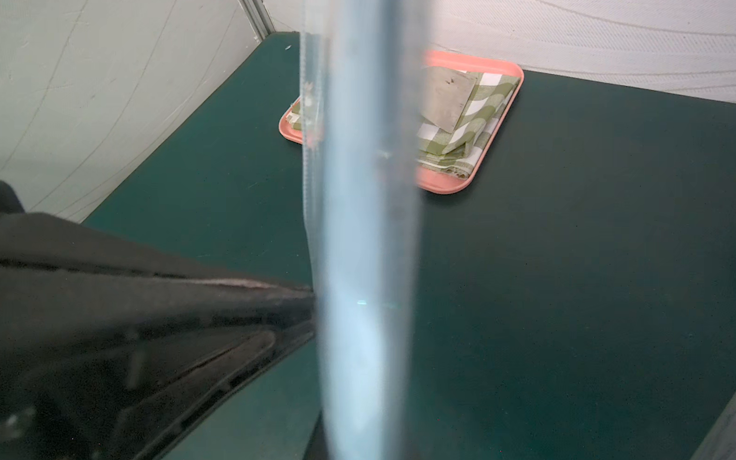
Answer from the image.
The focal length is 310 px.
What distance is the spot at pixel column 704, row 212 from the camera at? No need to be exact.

~31 centimetres

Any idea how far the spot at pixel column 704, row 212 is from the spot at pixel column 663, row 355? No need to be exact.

~14 centimetres

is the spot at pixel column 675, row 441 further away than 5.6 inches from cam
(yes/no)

yes

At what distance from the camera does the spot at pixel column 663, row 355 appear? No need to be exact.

~26 centimetres

